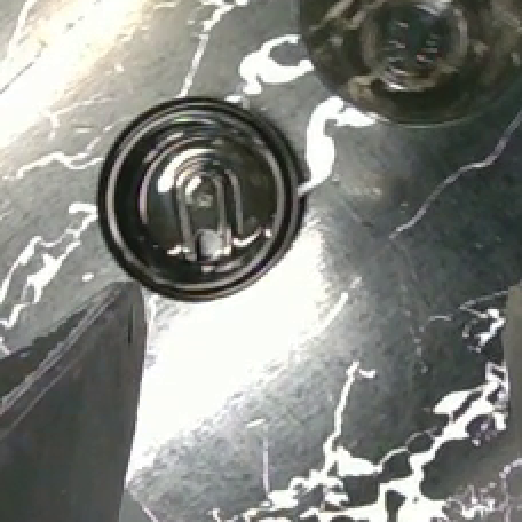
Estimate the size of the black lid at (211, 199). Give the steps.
True span ≈ 8.9 cm
Edge pixels: (99, 199), (301, 199)
Span in pixels = 301 - 99 = 202 px
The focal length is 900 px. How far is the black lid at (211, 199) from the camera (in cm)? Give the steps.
Distance from the camera = focal length × true span / span in pixels = 900 × 8.9 / 202 = 39.7 cm
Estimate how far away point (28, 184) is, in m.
0.420
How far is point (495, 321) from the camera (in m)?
0.407
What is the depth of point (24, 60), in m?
0.420
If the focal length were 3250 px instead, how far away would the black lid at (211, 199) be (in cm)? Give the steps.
Distance from the camera = focal length × true span / span in pixels = 3250 × 8.9 / 202 = 143.2 cm
